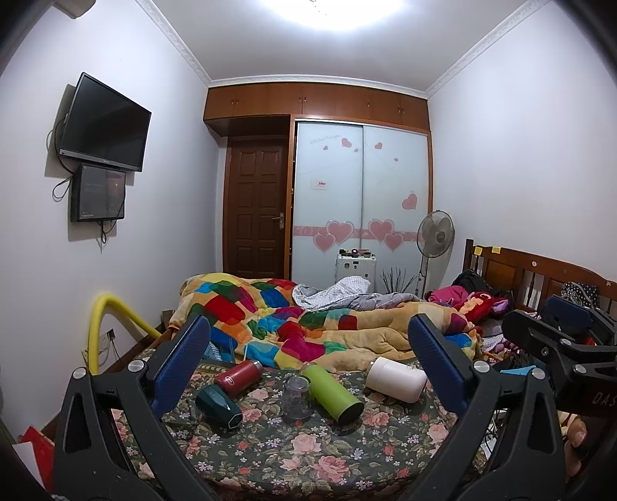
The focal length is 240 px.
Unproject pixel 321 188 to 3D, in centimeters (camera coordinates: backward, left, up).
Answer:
(-233.7, -11.8, 60.2)

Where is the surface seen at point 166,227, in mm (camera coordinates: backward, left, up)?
(-1748, 1217, 181)

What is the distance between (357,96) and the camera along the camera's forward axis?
216.7cm

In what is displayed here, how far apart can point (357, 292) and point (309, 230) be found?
128.2 cm

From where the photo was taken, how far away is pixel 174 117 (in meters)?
1.61

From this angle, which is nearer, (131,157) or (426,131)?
(131,157)

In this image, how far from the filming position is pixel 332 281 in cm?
241.9

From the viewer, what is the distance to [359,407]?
39.0 centimetres

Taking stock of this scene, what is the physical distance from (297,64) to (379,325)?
94.85 inches

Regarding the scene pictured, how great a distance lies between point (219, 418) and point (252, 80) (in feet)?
9.35

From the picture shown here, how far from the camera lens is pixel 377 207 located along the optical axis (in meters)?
2.34

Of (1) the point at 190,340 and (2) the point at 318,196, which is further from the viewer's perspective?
(2) the point at 318,196

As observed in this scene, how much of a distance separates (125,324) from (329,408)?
1483mm

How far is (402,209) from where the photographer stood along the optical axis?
2.34 metres

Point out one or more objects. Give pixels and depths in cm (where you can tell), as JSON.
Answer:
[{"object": "colourful quilt", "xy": [292, 320], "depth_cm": 100.1}, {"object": "green bottle", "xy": [332, 392], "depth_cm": 42.0}, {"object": "clear glass cup", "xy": [295, 398]}, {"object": "red bottle", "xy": [239, 376], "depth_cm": 47.0}, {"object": "dark teal cup", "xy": [218, 404], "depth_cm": 36.2}, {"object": "wooden headboard", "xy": [540, 269]}]

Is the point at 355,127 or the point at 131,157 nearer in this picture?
the point at 131,157

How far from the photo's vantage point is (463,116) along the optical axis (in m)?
1.53

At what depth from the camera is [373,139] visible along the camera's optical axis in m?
2.26
